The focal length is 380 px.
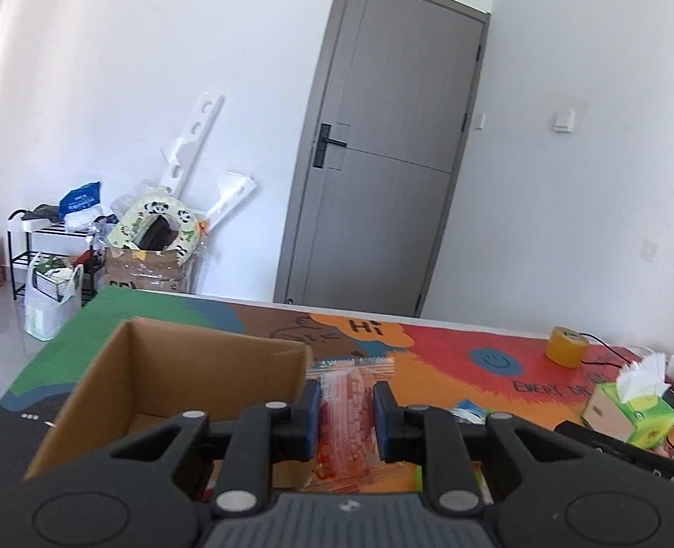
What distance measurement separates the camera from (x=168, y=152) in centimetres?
165.6

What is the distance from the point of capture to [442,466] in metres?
0.069

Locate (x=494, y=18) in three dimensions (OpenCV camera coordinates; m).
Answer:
(0.860, -1.456, 1.646)

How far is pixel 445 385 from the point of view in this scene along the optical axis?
1.535ft

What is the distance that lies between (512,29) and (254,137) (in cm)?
143.4

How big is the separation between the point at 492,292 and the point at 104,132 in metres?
2.066

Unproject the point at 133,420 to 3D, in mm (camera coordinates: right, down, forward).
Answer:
(-181, 126, 282)

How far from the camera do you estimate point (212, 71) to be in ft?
5.388

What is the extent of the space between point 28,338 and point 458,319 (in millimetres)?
2134

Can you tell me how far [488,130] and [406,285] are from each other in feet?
3.261

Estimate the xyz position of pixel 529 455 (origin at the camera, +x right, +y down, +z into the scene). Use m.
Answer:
(0.043, 0.039, 0.069)

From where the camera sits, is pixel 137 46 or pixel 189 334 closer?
pixel 189 334

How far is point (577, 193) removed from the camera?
1.070 m

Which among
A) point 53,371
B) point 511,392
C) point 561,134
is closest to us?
point 53,371

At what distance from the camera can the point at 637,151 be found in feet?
2.647

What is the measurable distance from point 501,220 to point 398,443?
161.5 cm

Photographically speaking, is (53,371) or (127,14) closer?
(53,371)

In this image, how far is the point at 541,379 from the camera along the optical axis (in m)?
0.523

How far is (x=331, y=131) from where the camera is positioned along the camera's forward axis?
183.7 centimetres

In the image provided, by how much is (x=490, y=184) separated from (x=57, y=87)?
2355mm

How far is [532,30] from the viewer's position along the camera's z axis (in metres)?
1.313

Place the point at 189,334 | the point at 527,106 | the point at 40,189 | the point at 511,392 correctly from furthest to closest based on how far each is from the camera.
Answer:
the point at 40,189, the point at 527,106, the point at 511,392, the point at 189,334

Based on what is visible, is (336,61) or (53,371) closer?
(53,371)
